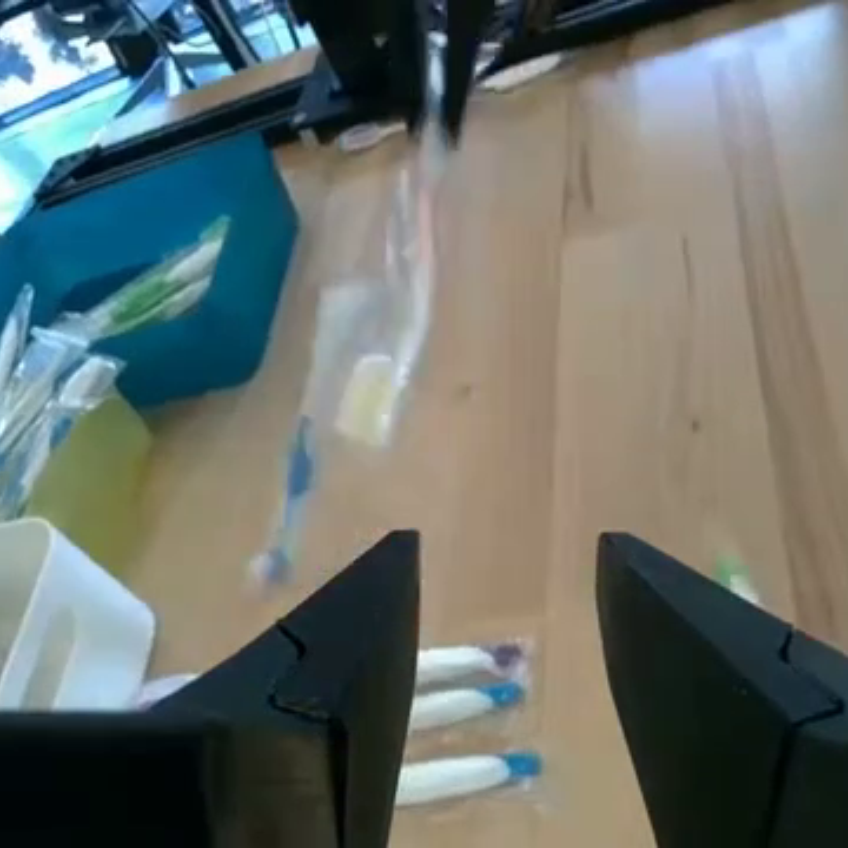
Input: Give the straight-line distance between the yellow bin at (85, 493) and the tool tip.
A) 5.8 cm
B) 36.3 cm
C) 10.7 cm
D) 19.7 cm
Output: B
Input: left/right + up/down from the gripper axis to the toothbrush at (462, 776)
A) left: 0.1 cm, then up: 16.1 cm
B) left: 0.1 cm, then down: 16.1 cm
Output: B
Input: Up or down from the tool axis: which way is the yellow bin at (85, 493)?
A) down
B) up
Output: A
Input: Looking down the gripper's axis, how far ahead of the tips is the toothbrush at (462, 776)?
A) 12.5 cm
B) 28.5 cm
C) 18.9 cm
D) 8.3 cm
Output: A
